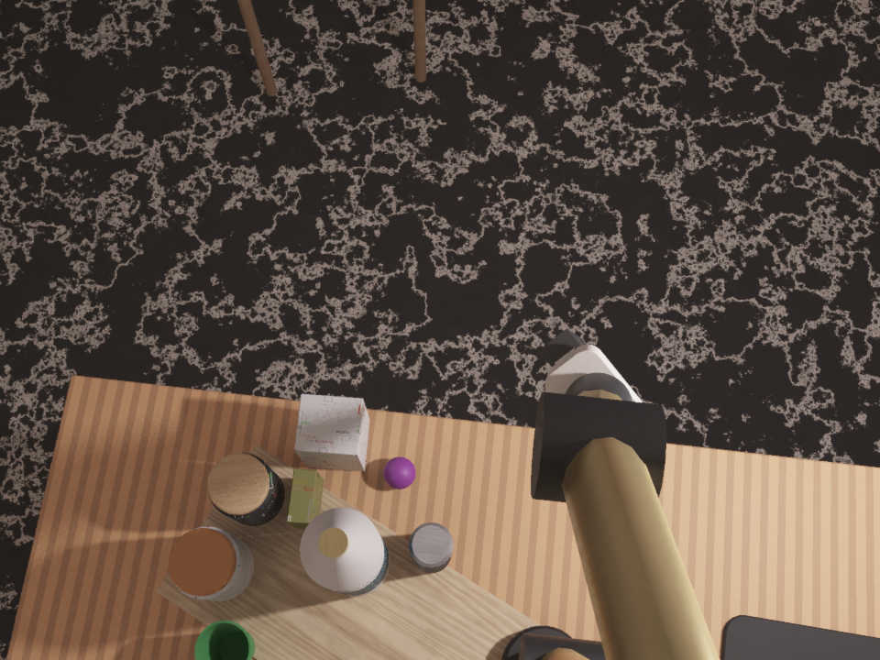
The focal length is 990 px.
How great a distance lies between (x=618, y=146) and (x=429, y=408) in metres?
0.816

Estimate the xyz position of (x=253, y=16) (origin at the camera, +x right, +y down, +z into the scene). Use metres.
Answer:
(-0.413, -0.693, 2.194)

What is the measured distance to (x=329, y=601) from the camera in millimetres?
1285

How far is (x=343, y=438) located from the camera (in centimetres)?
121.5

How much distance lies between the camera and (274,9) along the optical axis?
101.68 inches

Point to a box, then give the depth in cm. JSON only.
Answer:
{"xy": [304, 498], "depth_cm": 123.6}

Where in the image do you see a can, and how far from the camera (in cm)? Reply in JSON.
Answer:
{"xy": [431, 547], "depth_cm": 117.4}

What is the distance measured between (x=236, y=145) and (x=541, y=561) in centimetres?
153.5

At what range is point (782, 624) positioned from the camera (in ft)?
4.175

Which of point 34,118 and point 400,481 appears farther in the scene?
point 34,118

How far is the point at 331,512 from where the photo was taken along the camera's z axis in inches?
42.43

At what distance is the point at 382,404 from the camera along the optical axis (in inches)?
89.85

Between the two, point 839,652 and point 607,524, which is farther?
point 839,652

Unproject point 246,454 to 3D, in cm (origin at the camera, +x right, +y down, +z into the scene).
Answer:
(-23.8, 15.2, 121.6)

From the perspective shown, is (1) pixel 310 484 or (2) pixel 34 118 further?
(2) pixel 34 118

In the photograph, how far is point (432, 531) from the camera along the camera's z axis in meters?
1.180

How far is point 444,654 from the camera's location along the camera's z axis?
4.157 ft

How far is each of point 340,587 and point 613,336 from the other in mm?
1396

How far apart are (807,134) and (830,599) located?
151.8cm
